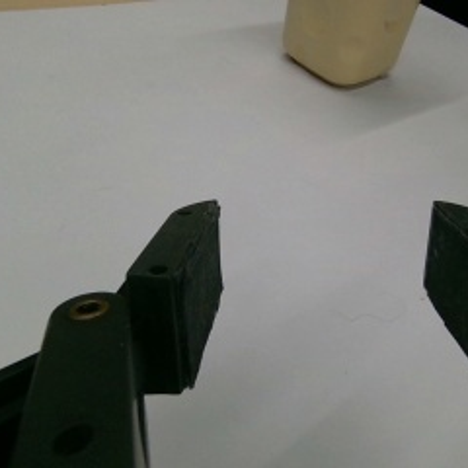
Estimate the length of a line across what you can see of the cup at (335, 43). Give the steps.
True size ≈ 9.7 cm
Opposite edges: (283, 43), (402, 43)
Size in the image = 402 - 283 = 119 px
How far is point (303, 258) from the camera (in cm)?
21.1
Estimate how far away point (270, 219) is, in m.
0.23
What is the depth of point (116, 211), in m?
0.21
